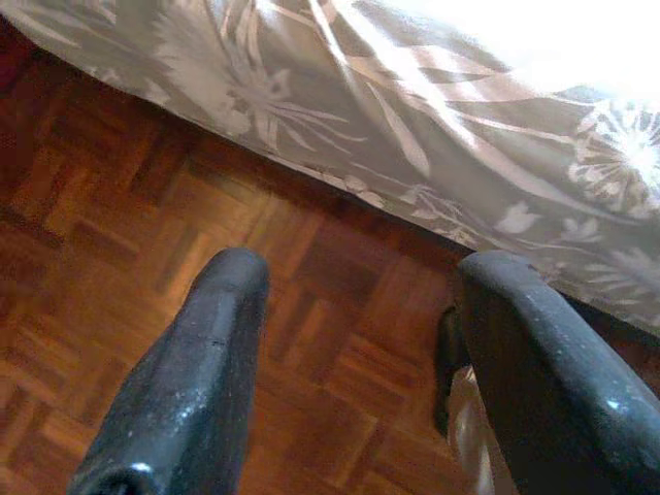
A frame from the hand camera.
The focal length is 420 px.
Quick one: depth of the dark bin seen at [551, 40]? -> no dark bin in this image
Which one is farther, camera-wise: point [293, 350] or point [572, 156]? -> point [293, 350]
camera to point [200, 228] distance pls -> 69.0 centimetres
